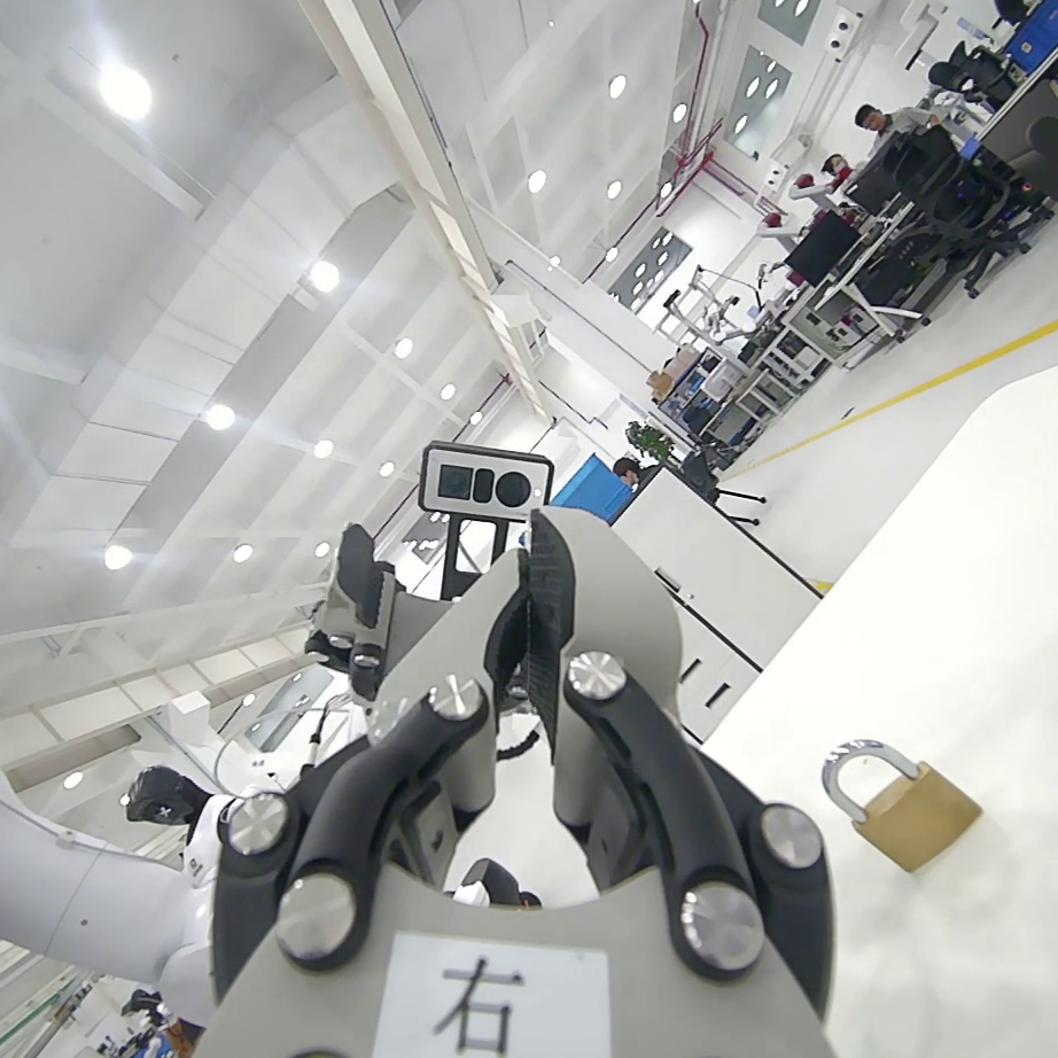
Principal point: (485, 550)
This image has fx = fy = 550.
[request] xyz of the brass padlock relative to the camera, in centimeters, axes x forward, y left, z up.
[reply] [23.1, -18.8, -11.8]
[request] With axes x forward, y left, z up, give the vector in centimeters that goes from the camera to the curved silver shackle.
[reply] [24.5, -16.5, -9.4]
